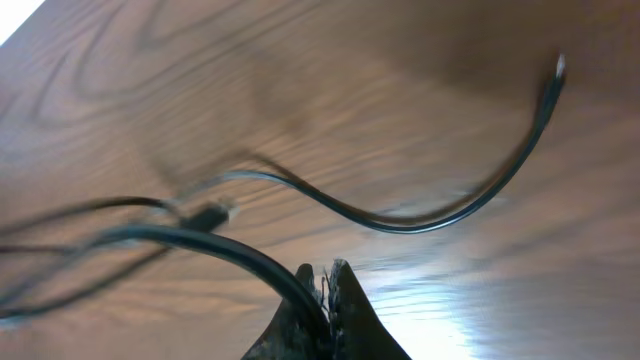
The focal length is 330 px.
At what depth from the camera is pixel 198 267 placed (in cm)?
28.1

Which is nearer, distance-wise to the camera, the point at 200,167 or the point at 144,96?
the point at 200,167

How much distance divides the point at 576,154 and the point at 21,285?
59.5cm

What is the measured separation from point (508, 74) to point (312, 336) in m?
0.174

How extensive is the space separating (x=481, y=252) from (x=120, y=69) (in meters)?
0.334

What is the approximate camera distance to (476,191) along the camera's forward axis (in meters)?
0.183

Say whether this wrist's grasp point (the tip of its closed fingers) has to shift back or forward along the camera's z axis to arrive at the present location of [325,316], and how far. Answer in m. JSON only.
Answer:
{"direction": "back", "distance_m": 0.029}

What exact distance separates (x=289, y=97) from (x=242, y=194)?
8.3 centimetres

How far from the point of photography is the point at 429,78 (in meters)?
0.188

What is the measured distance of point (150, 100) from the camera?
28.8 cm

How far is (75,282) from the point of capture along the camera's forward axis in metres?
0.365

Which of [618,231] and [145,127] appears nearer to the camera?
[618,231]

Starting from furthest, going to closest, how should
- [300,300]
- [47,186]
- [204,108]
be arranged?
[47,186]
[204,108]
[300,300]

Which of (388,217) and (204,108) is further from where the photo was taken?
(204,108)

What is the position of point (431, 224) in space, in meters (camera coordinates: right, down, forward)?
(0.069, 0.028, 0.195)

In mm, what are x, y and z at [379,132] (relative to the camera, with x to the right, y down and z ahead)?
(39, -29, 204)

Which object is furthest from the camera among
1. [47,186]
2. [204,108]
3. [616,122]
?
[47,186]

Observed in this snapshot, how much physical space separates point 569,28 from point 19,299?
2.055ft

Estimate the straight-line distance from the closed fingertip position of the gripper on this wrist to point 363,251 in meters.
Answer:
0.125

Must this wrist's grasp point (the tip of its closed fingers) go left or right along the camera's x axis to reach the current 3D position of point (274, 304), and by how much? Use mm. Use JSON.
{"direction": "left", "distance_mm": 33}

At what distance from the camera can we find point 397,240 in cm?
20.5

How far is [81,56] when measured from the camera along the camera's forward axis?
1.066 ft

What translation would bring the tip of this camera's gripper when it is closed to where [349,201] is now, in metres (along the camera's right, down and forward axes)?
(0.022, -0.019, 0.121)

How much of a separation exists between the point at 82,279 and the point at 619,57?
0.485 metres

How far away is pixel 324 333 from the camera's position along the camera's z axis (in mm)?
61

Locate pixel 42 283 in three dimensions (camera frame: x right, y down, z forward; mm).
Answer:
(-338, 130, 395)

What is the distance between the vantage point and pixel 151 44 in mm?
281
